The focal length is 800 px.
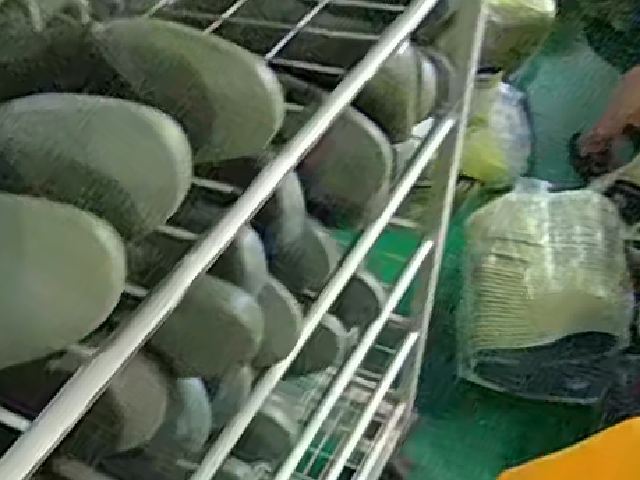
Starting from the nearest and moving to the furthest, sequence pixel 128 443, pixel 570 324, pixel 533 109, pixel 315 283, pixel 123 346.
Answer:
pixel 123 346
pixel 128 443
pixel 315 283
pixel 570 324
pixel 533 109

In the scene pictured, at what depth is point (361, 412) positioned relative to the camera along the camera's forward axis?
4.165ft

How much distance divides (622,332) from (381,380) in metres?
0.646

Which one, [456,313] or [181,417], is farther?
[456,313]

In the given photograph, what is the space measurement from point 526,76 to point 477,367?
1.280m

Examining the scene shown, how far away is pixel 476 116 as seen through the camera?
2441mm

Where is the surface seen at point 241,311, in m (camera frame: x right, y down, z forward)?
(-0.052, 0.047, 0.534)

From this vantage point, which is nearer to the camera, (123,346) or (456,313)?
(123,346)

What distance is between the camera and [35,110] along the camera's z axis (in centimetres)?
48.0

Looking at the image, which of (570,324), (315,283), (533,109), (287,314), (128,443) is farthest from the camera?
(533,109)

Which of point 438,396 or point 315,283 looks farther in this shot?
point 438,396

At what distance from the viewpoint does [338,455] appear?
1258 millimetres

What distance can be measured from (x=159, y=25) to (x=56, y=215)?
16.7cm

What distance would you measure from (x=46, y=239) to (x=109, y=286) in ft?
0.140

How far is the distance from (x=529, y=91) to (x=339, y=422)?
1598 millimetres

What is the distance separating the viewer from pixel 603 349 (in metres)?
1.699

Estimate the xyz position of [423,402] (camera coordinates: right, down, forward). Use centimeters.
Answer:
(22.1, 34.8, 171.7)

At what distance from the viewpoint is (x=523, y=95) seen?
2.488 meters

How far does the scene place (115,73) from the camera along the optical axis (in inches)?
22.71

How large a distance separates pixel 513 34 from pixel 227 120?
237.4 centimetres

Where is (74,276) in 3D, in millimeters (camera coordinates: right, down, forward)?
(-136, 21, 453)

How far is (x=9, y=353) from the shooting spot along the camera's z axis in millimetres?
458

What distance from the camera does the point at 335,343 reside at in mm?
1024
